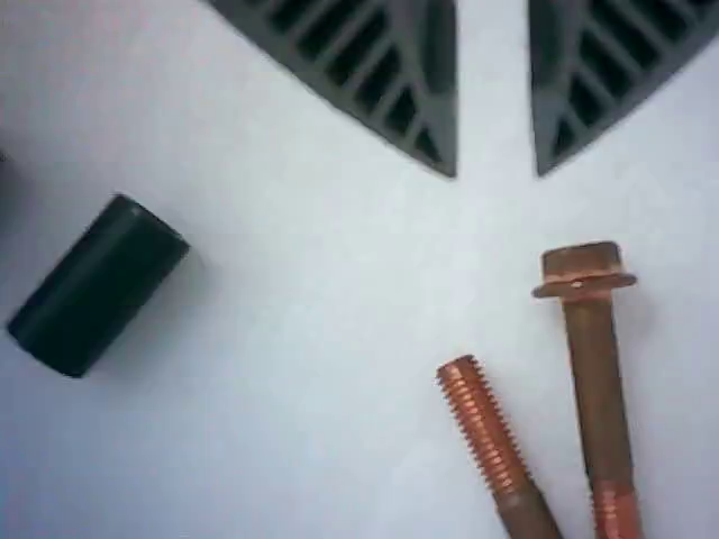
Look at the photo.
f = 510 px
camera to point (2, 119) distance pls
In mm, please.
Approximately 236 millimeters.
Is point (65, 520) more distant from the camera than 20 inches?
No.
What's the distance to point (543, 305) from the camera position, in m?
Approximately 0.228 meters.
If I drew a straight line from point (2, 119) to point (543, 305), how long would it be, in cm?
Approximately 26.3 centimeters.
